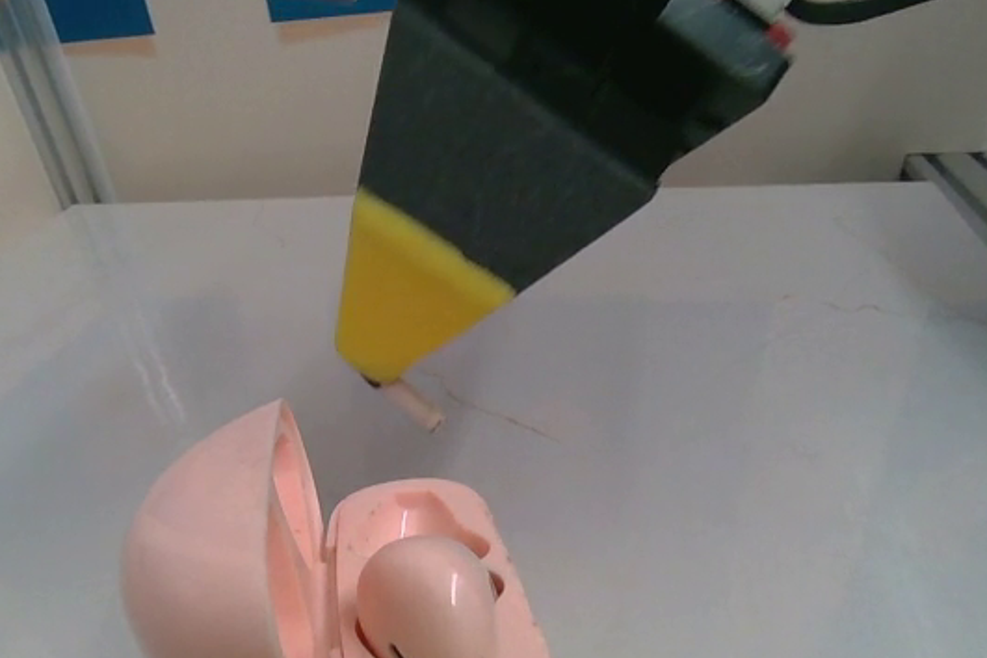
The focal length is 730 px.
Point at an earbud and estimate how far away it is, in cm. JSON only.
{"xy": [424, 593], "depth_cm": 6.9}
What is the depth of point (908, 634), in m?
0.21
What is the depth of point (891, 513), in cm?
25.0
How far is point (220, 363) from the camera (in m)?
0.39
